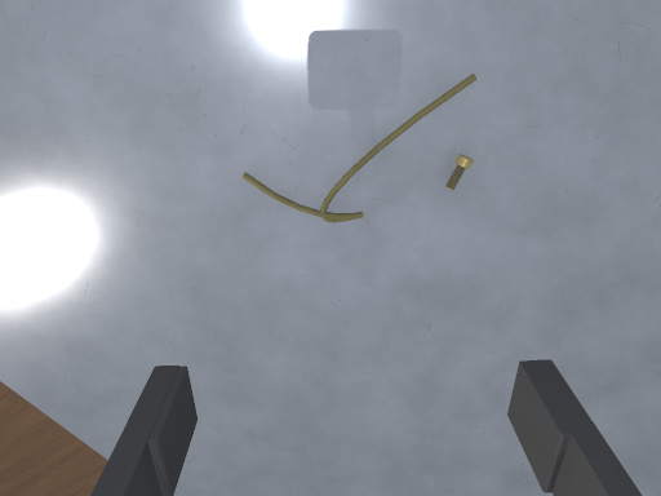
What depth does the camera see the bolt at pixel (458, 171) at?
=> 34.9 cm, roughly.
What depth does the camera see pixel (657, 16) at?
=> 31.4 cm, roughly.
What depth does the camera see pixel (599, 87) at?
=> 33.4 cm, roughly.
